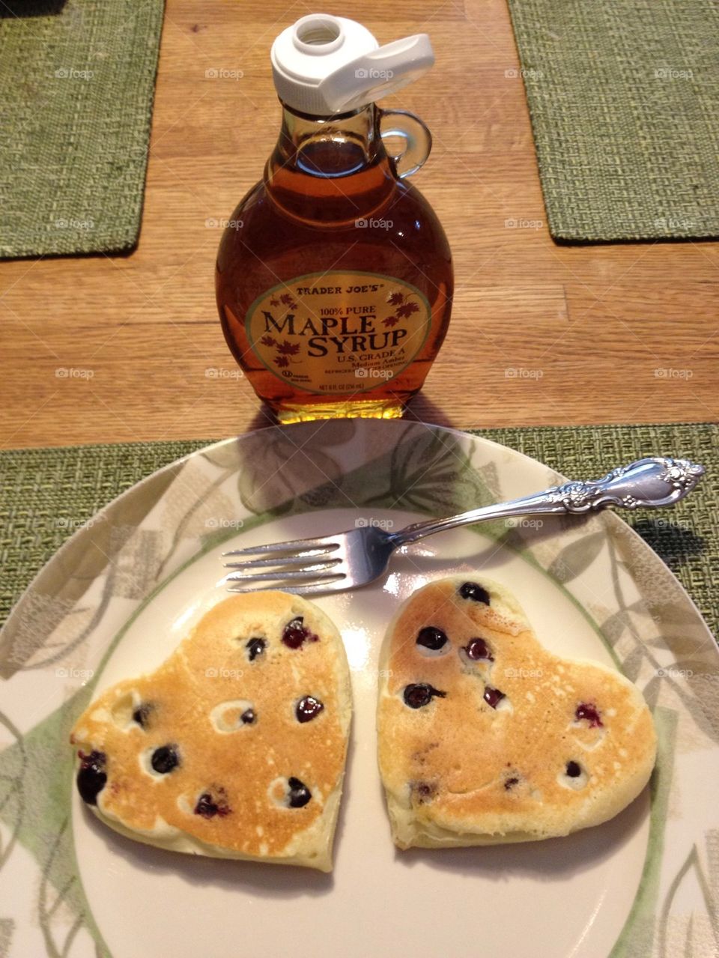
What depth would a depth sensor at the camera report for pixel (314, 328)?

45.4 cm.

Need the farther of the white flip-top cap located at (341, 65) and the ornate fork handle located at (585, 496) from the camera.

The ornate fork handle.

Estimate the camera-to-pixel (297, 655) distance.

44.6 cm.

